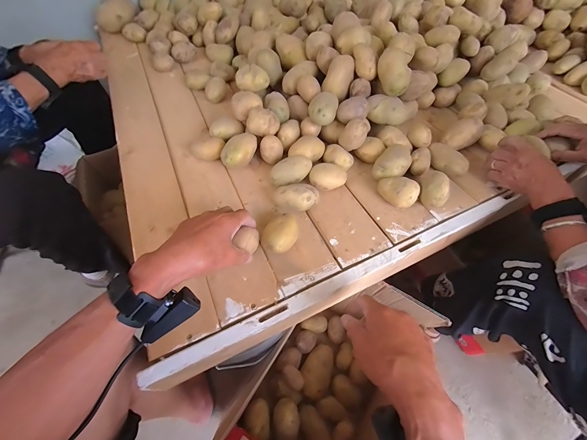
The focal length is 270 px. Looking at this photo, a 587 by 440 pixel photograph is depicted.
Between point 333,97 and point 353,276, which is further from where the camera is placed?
point 333,97

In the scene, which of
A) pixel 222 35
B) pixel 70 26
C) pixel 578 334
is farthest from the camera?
pixel 70 26

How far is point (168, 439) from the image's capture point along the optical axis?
65.8 centimetres

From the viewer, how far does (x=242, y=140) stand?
51.5cm

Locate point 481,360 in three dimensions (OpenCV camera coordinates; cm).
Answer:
(53.6, 40.1, 75.7)

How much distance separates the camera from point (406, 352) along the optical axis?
264 mm

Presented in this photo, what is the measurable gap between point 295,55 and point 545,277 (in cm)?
65.6

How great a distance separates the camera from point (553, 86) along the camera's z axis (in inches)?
26.41

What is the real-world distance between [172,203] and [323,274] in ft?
1.00

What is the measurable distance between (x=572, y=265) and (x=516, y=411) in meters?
0.60

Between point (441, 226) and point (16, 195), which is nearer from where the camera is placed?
point (441, 226)

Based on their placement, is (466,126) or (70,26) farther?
(70,26)

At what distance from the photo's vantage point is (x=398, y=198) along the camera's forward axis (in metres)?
0.47

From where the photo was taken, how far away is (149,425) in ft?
2.27

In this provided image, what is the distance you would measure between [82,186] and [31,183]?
0.935 ft

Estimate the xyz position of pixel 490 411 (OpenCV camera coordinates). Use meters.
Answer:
(0.533, 0.518, 0.717)

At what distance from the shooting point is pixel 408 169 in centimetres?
51.5

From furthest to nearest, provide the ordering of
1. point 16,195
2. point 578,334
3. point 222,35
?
1. point 222,35
2. point 16,195
3. point 578,334

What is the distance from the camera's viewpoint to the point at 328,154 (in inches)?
21.26

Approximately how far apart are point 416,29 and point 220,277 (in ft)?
2.44

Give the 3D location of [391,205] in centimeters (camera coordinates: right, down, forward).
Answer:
(18.3, -2.6, 49.6)

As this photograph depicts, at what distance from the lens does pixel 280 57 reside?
0.65m

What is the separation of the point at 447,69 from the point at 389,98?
0.780 ft
